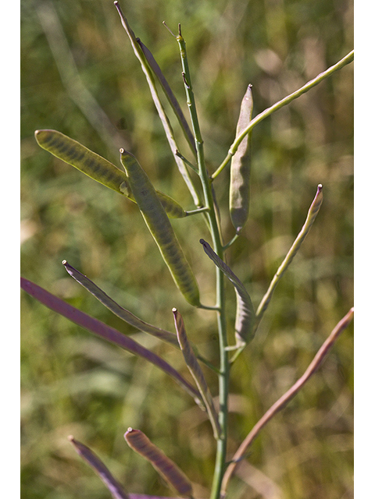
The estimated width of the seed pod near [160, 227] is 0.4 centimeters.
Along its longest axis, the tan seed pod near [241, 168] measures 3.0 centimeters.
The tan seed pod near [241, 168] is approximately 0.4 centimeters in width.
The physical length of the seed pod near [160, 227] comes to roughly 3.1 centimeters.
The seed pod near [160, 227] and the tan seed pod near [241, 168] are 2.4 centimeters apart.
